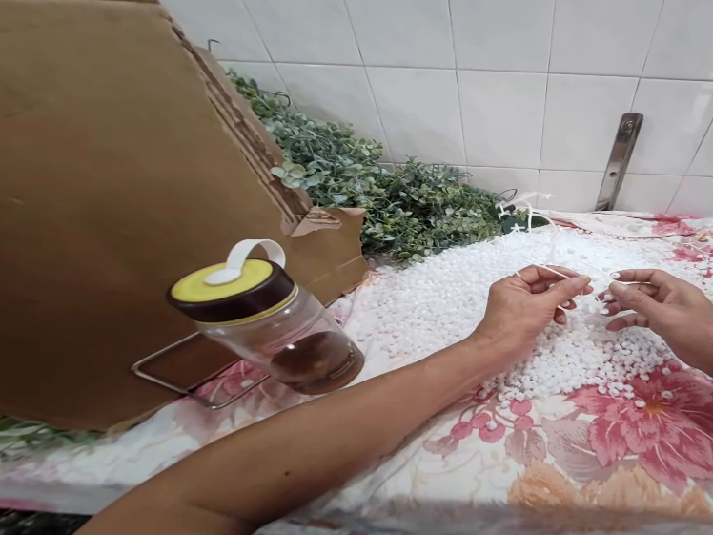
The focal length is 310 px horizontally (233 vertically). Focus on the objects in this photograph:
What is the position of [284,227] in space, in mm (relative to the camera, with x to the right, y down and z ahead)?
(-66, -56, 409)

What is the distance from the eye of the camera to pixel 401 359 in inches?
14.90

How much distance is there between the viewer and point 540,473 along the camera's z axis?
220mm

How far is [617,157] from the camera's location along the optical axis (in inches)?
17.16

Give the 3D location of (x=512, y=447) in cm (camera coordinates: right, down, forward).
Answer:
(12.3, 21.3, 24.6)

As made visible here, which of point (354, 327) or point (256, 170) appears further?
point (354, 327)

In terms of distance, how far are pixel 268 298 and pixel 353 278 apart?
8.92 inches

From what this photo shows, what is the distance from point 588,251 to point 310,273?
386 millimetres

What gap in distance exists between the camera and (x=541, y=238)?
43.4 cm

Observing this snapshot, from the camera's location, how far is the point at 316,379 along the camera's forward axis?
0.360m

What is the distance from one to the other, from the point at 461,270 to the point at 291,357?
22.7 cm

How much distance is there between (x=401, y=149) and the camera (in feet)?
2.077

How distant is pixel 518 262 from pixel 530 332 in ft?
0.635

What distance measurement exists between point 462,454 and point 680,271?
0.424 metres

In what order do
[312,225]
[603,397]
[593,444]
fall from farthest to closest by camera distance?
[312,225] → [603,397] → [593,444]

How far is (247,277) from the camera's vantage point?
0.289 meters

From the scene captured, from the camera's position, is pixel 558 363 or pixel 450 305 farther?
pixel 450 305

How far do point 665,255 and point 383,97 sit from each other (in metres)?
0.608

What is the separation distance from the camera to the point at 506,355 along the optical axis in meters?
0.244

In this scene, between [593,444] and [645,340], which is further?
[645,340]

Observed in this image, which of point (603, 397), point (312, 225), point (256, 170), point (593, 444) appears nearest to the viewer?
point (593, 444)

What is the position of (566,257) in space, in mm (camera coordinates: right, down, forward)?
(271, -19, 366)

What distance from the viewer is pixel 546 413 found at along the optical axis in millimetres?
253
